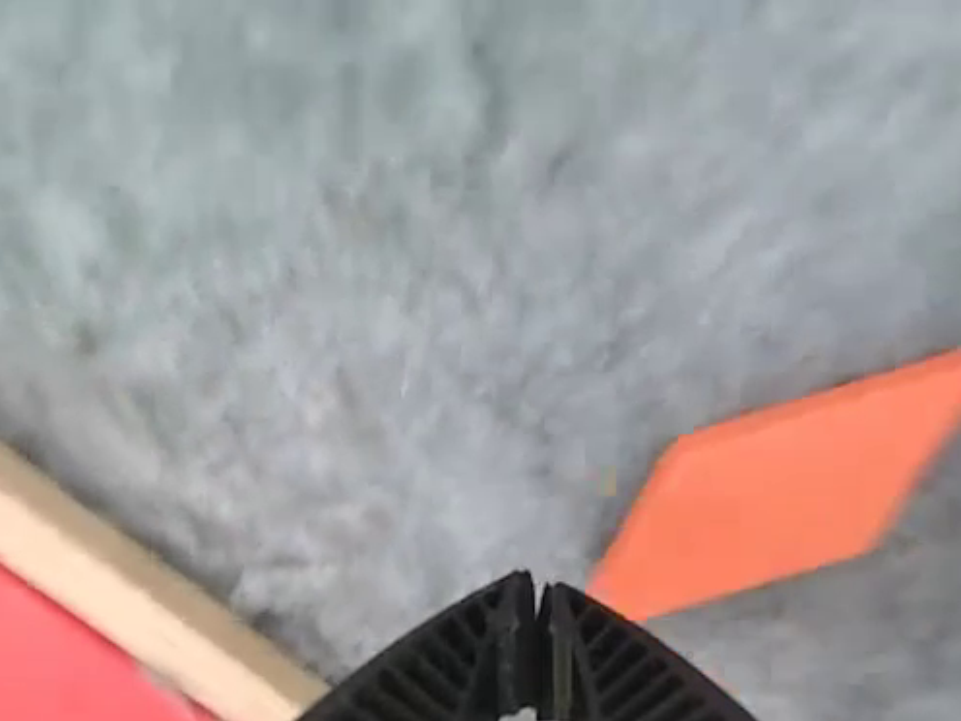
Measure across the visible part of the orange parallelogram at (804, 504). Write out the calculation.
Actual size ≈ 2.9 cm
Edge pixels: (773, 404), (823, 565)
Apparent size = sqrt((823 - 773)^2 + (565 - 404)^2) = 169 px
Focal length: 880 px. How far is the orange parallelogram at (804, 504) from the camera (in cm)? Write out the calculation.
Distance from the camera = focal length * actual size / apparent size = 880 * 2.9 / 169 = 15.1 cm
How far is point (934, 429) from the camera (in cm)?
14.2
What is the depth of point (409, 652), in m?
0.11
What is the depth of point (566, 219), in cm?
13.1
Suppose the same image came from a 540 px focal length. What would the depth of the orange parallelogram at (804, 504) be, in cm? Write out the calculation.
Distance from the camera = focal length * actual size / apparent size = 540 * 2.9 / 169 = 9.3 cm
